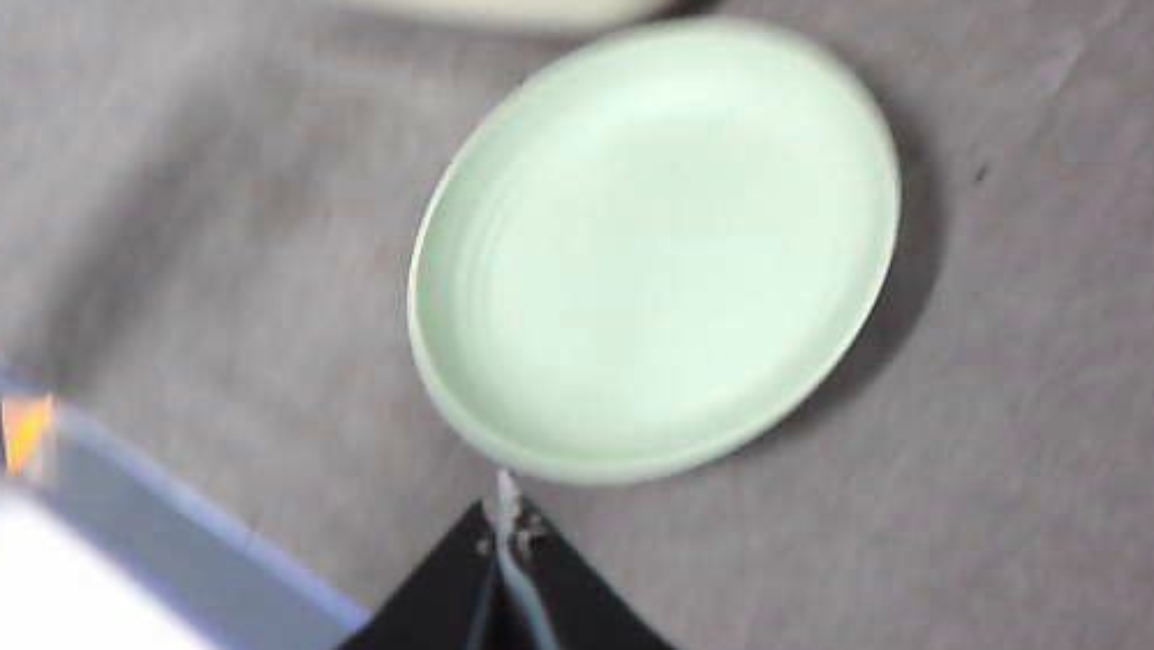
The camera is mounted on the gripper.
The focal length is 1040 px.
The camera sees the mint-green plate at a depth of 42 centimeters.
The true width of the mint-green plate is 20 centimeters.
